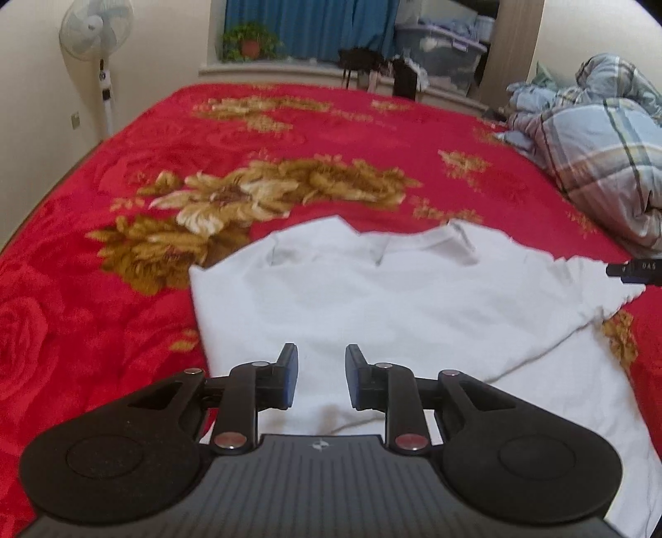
red flowered bedspread position in the image	column 166, row 157
white long-sleeved shirt position in the image	column 393, row 297
camera-to-storage bin distance (mm)	1571
potted plant in view	True.
